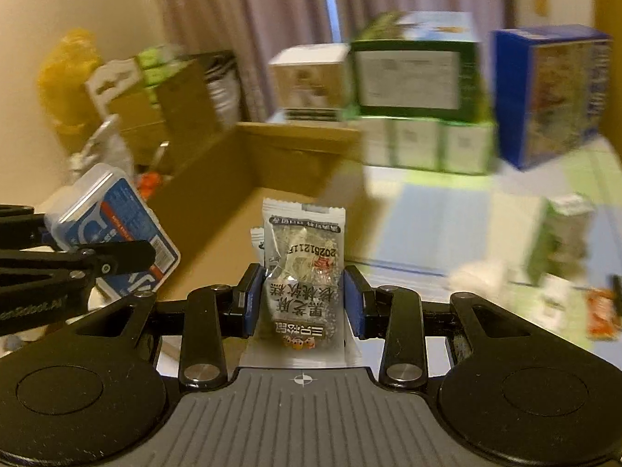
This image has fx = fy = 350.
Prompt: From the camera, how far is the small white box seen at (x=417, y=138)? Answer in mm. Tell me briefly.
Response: Measured from the camera, the small white box seen at (x=417, y=138) is 545 mm away.

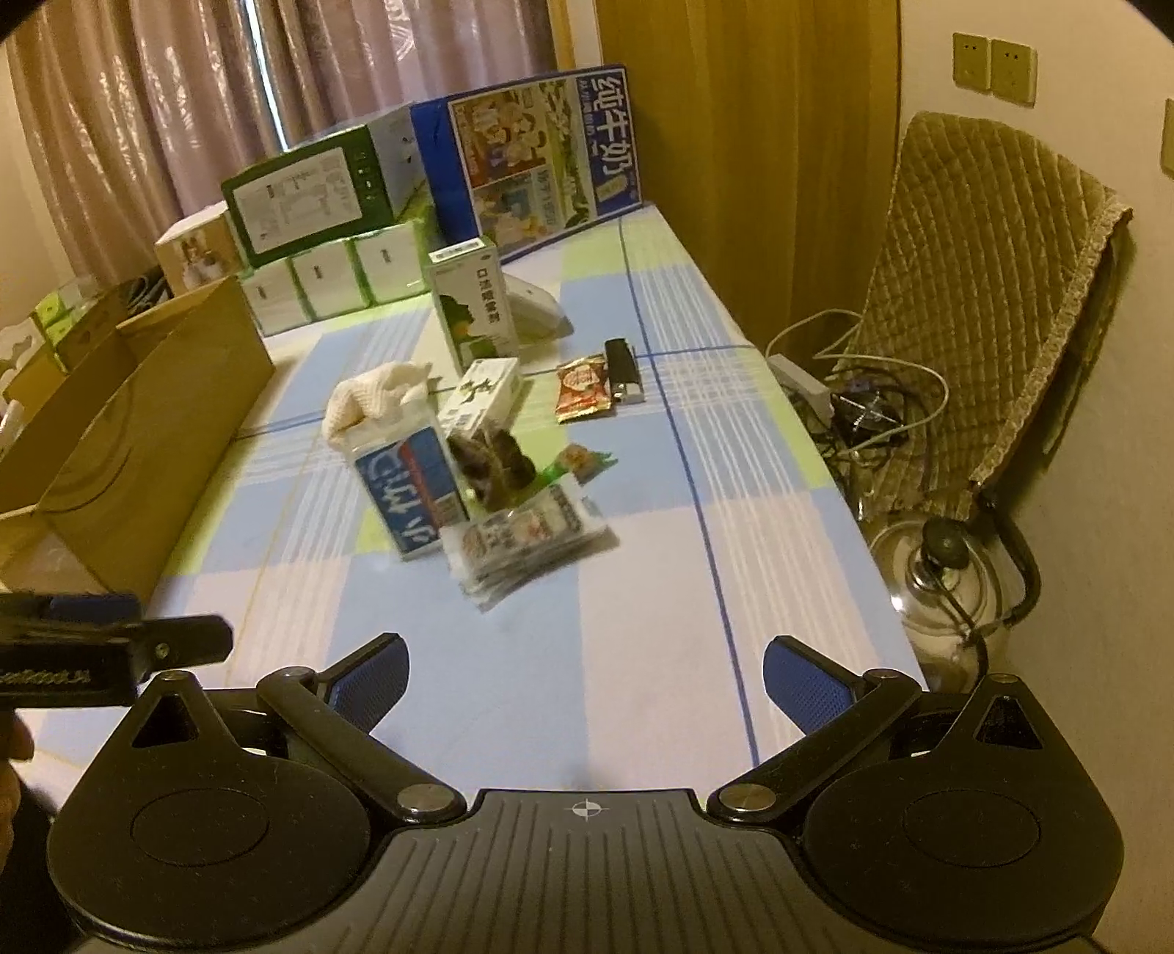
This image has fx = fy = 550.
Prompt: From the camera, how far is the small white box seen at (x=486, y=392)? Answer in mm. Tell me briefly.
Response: Measured from the camera, the small white box seen at (x=486, y=392) is 404 mm away.

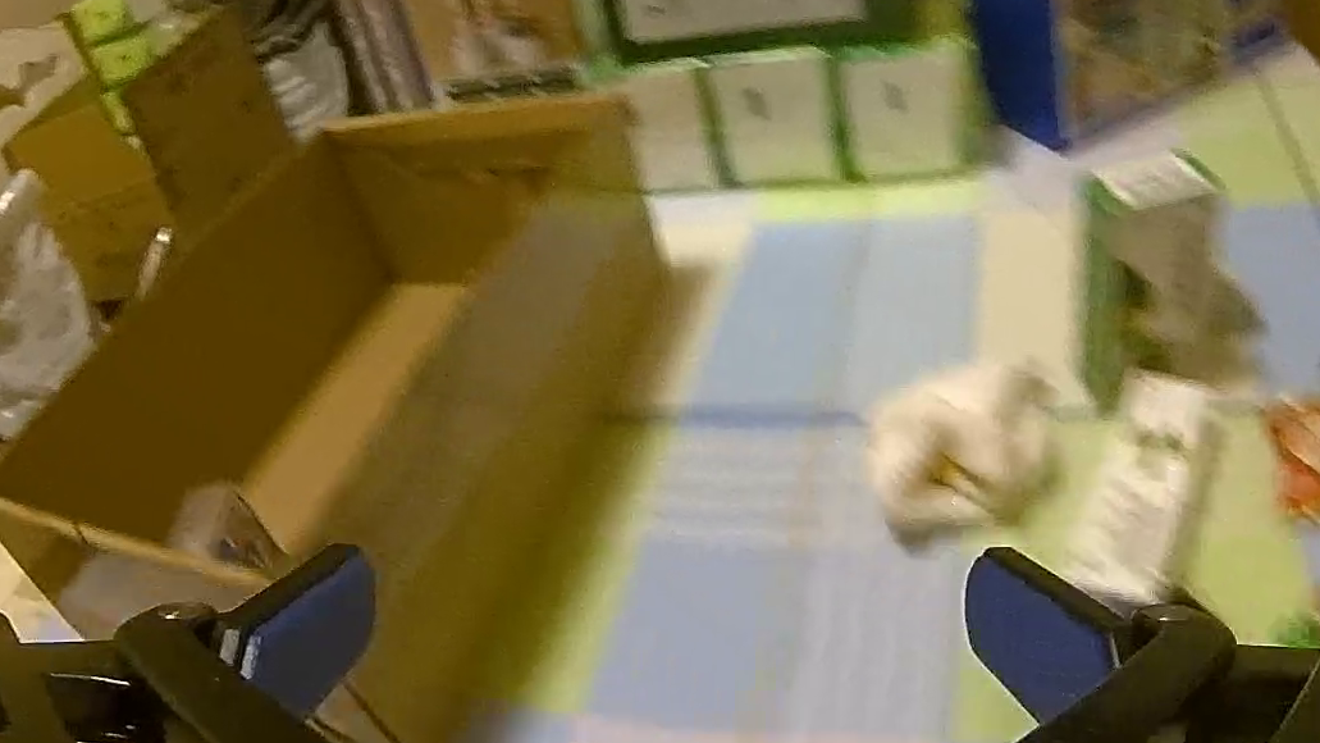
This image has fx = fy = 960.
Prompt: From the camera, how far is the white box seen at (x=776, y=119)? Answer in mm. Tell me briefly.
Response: Measured from the camera, the white box seen at (x=776, y=119) is 617 mm away.

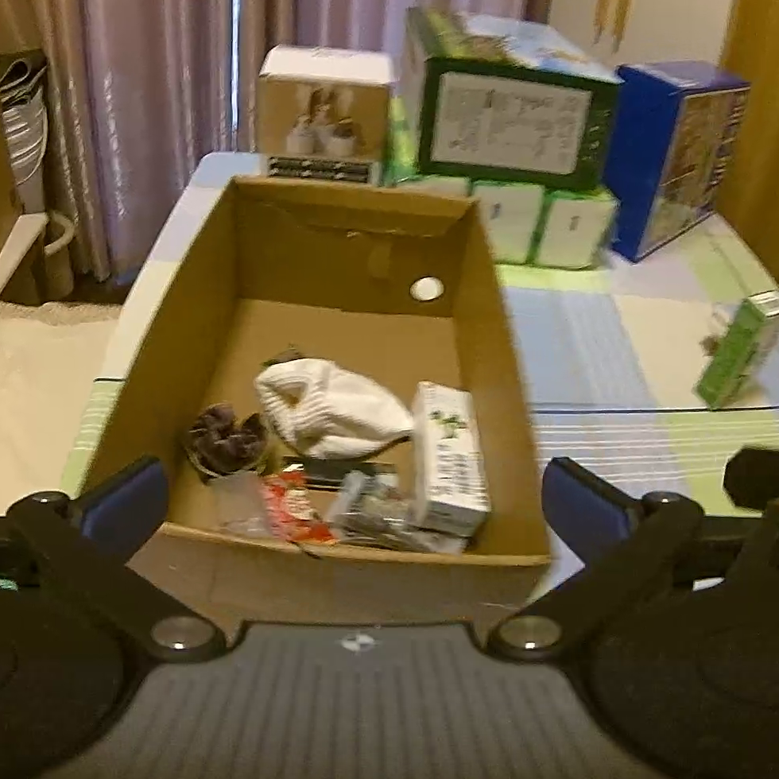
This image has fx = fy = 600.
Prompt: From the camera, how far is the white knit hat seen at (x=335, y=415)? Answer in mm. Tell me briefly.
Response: Measured from the camera, the white knit hat seen at (x=335, y=415) is 406 mm away.

